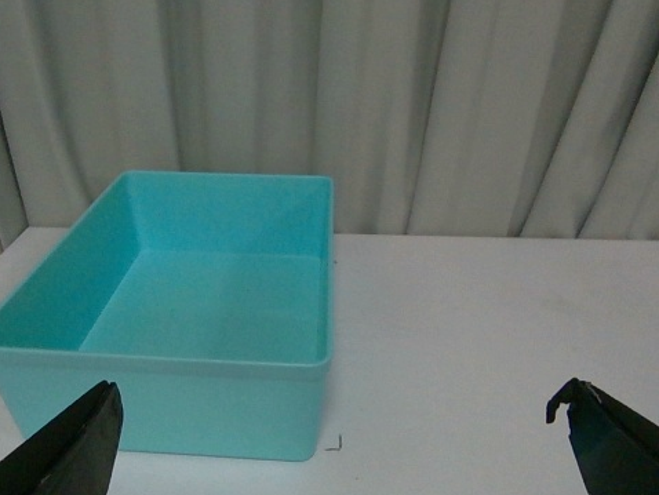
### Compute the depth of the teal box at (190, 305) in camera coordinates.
Around 0.562 metres.

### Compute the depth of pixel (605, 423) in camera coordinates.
Around 0.092 metres.

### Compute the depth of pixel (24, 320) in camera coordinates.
Around 0.384 metres.

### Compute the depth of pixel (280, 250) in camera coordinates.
Around 0.629 metres.

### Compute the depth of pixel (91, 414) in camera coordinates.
Around 0.084 metres.

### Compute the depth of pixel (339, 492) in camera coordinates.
Around 0.376 metres.

